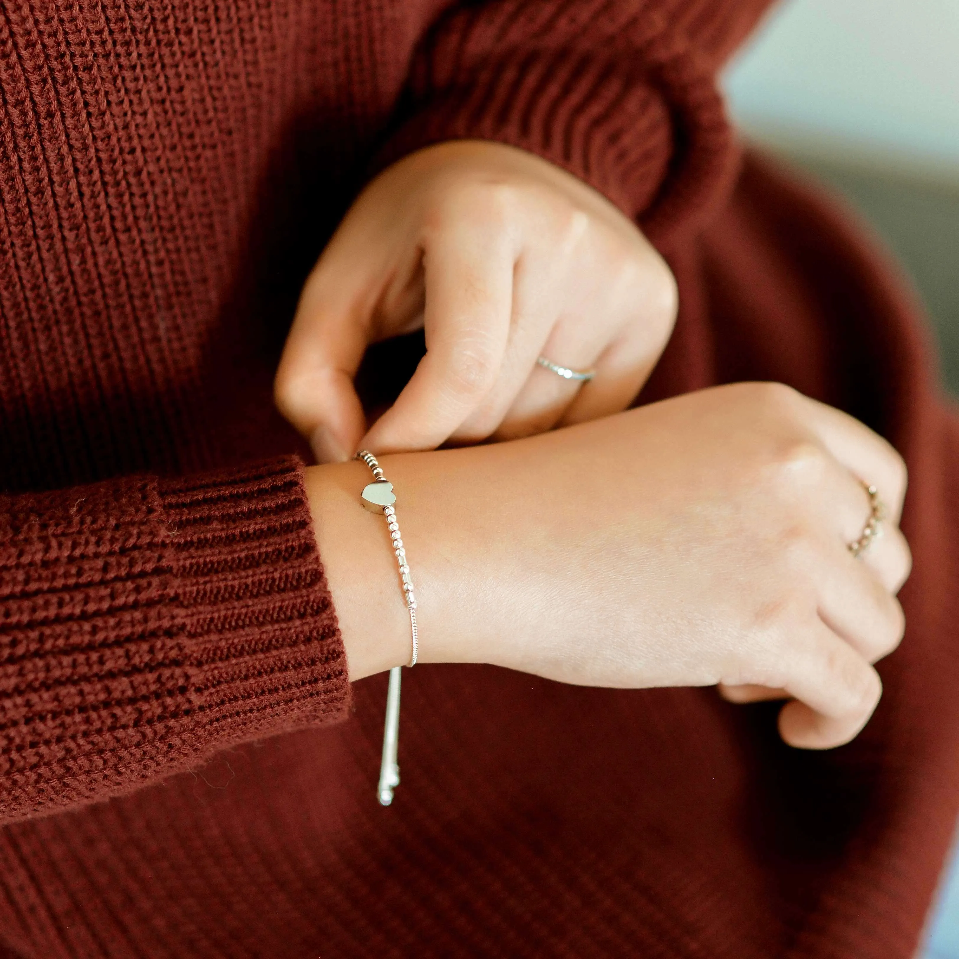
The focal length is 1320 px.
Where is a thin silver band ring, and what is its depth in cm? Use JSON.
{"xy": [567, 370], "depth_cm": 35.5}
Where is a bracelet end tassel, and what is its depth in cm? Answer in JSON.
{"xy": [390, 740], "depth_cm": 35.6}
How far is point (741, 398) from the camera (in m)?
0.353
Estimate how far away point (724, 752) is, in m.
0.423
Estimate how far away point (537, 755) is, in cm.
39.9
